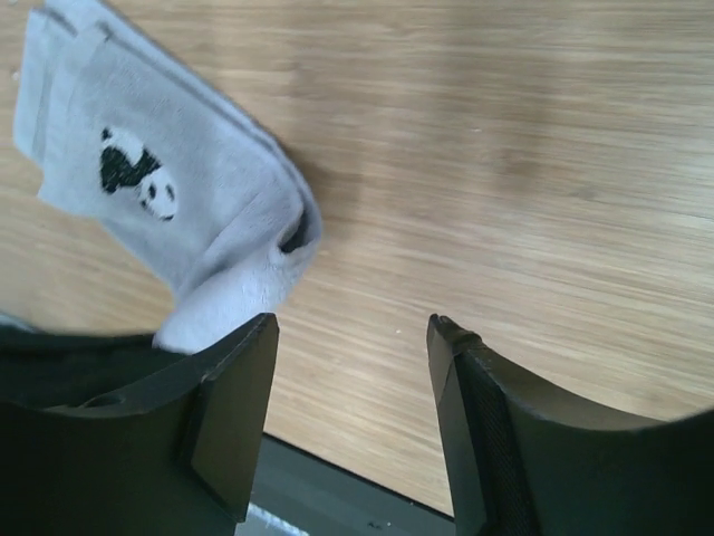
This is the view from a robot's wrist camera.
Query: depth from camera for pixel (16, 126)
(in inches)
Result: Around 12.9 in.
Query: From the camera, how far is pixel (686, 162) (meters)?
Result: Around 0.157 m.
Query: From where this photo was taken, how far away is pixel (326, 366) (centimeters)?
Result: Around 29.5 cm.
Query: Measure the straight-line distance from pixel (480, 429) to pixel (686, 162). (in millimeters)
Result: Around 137 mm.
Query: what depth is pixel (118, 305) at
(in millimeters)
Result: Around 381 mm.
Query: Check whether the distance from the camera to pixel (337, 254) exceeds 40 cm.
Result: Nope.
